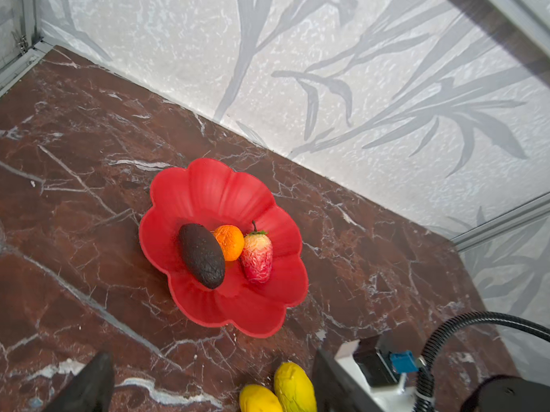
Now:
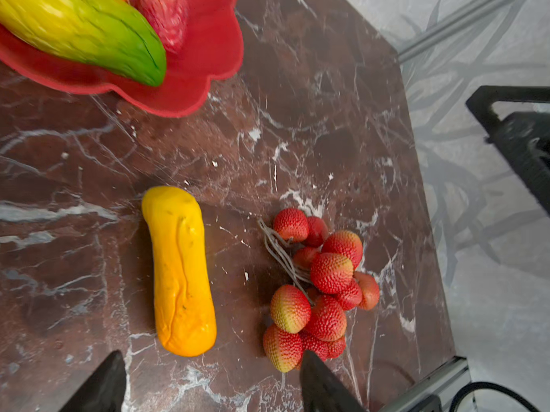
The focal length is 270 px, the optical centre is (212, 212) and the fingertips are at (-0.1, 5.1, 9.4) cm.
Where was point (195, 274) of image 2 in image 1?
out of view
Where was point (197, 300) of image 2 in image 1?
out of view
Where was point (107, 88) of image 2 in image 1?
[228, 323]
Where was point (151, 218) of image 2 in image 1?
out of view
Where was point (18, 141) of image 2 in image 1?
[173, 348]
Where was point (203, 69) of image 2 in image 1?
[281, 298]
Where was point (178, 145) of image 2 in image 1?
[263, 346]
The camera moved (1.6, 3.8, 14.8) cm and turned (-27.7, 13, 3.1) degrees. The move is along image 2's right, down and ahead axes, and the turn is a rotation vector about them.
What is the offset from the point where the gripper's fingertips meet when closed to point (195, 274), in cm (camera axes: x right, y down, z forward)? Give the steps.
Match in image 1: out of view, so can't triangulate
Estimated depth: about 19.5 cm
Right of the camera: about -1.2 cm
Down from the camera: about 4.2 cm
From the fingertips = (right, down, depth) - fingertips = (-1.2, 4.2, 19.5) - (-0.1, 5.1, 9.4) = (-1.1, -0.9, 10.1) cm
Would closing now pinch that exact spot? no
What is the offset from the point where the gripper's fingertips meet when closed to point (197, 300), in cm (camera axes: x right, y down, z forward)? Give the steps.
Match in image 1: out of view, so can't triangulate
Estimated depth: about 19.3 cm
Right of the camera: about -1.1 cm
Down from the camera: about 5.9 cm
From the fingertips = (right, down, depth) - fingertips = (-1.1, 5.9, 19.3) - (-0.1, 5.1, 9.4) = (-1.0, 0.8, 9.9) cm
Would closing now pinch that exact spot? no
